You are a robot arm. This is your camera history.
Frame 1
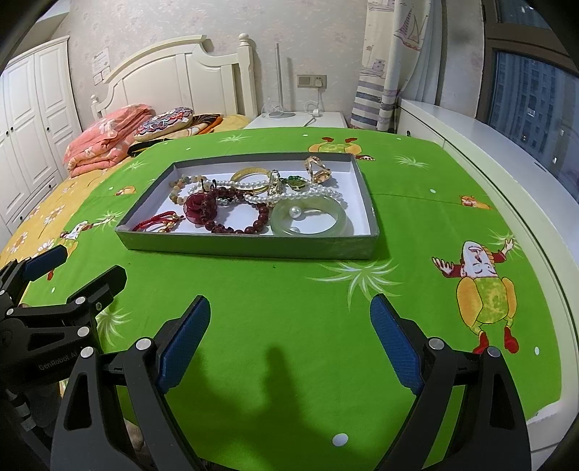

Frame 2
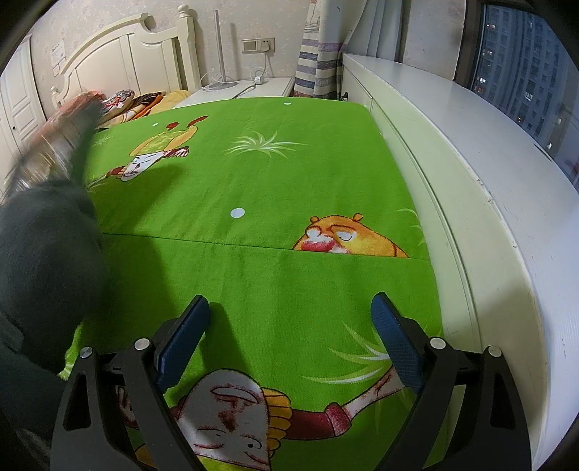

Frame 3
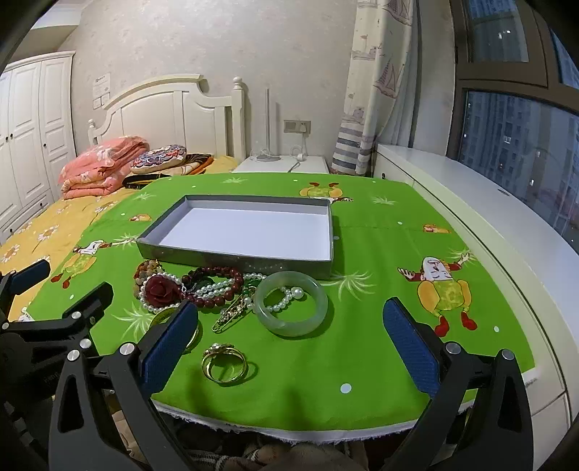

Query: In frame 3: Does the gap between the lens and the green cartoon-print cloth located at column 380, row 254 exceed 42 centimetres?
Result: No.
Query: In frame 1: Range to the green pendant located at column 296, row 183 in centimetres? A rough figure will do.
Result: 28
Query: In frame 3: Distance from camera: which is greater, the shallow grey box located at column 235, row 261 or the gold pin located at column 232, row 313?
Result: shallow grey box
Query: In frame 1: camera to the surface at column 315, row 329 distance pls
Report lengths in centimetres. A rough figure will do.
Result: 16
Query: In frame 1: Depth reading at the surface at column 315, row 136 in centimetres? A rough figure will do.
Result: 44
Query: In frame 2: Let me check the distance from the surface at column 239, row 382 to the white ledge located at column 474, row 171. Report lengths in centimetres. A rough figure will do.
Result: 16
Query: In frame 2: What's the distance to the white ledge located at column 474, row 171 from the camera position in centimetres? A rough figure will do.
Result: 9
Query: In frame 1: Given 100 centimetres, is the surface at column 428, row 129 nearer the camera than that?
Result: Yes.
